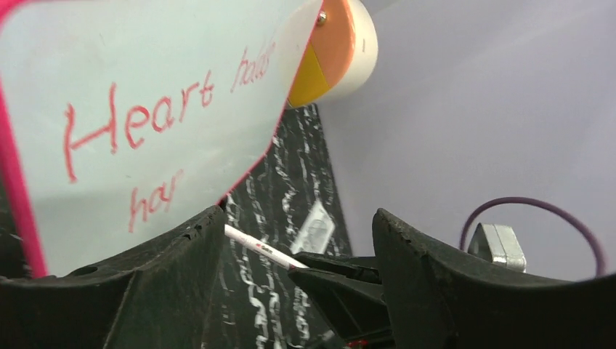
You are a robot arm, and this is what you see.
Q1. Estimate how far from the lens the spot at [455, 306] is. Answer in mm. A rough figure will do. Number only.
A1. 69

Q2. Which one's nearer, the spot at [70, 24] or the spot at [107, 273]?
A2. spot at [107, 273]

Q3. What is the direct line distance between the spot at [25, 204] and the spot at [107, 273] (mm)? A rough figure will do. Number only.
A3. 118

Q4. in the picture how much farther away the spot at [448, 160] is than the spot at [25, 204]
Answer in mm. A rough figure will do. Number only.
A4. 581

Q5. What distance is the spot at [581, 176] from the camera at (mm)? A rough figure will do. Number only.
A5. 594

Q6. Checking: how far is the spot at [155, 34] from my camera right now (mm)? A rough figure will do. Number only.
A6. 172

